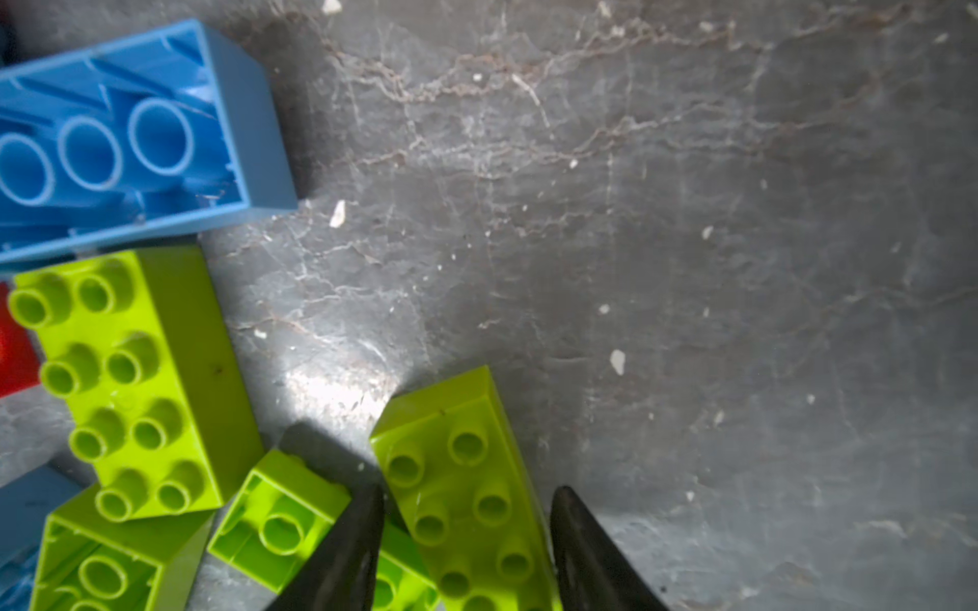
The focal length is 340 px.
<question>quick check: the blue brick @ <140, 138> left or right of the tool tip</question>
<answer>Left.</answer>
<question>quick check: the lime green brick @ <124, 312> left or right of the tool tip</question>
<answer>Left.</answer>
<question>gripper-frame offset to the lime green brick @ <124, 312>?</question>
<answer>80 mm left, 50 mm up, 10 mm forward.</answer>
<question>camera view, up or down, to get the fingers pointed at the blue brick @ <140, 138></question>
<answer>Up.</answer>
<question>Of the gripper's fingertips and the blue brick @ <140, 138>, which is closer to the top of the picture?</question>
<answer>The blue brick @ <140, 138>.</answer>
